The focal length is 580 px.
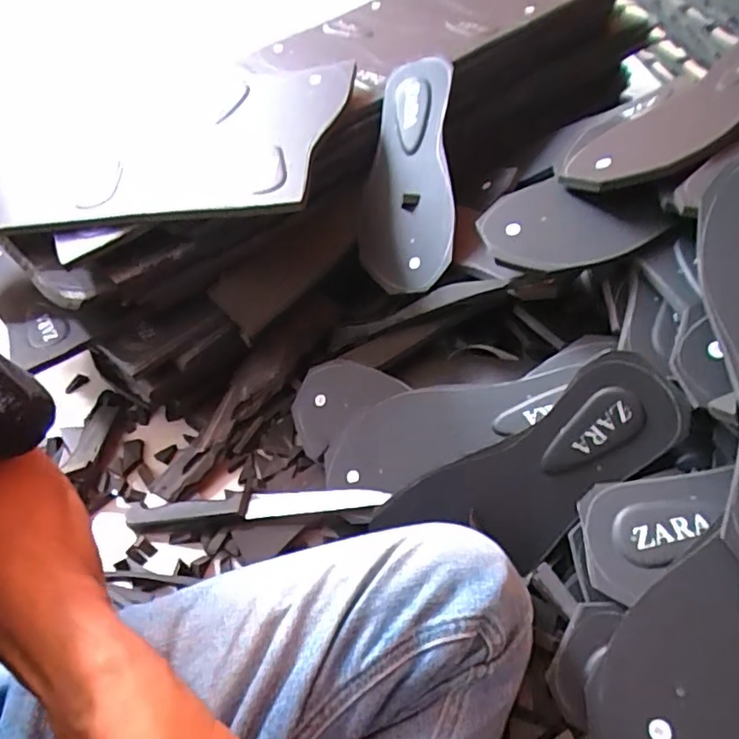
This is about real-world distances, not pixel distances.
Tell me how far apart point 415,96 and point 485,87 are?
126 millimetres

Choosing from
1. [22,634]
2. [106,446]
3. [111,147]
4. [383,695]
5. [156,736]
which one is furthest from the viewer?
[111,147]

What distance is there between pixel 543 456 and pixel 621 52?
63.8 centimetres

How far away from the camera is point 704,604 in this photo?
12.87 inches

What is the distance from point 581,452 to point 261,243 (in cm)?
35.8

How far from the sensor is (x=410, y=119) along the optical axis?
0.571 metres

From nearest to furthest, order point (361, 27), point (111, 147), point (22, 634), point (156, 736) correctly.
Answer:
point (156, 736) → point (22, 634) → point (361, 27) → point (111, 147)

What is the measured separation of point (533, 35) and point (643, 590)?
60.3 centimetres

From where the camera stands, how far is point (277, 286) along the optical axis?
593 mm

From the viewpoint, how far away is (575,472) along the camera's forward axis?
1.342ft

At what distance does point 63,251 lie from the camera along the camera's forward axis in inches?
20.03

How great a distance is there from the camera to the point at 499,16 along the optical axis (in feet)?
2.423

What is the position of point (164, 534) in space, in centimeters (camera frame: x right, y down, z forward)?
(-18.7, 15.0, 52.7)

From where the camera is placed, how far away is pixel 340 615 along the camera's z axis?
1.096 ft

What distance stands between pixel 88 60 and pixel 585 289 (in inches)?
25.86

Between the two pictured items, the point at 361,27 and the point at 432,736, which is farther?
the point at 361,27

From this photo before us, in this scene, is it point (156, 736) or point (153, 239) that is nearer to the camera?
point (156, 736)

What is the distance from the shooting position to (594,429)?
0.401 meters

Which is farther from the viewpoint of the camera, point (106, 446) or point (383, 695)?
point (106, 446)

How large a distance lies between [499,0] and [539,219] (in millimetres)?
433

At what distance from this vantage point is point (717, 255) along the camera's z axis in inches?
14.34

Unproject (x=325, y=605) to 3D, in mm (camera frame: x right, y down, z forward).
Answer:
(-26, 140, 342)

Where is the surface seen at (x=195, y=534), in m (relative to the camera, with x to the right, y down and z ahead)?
(-0.157, 0.149, 0.520)
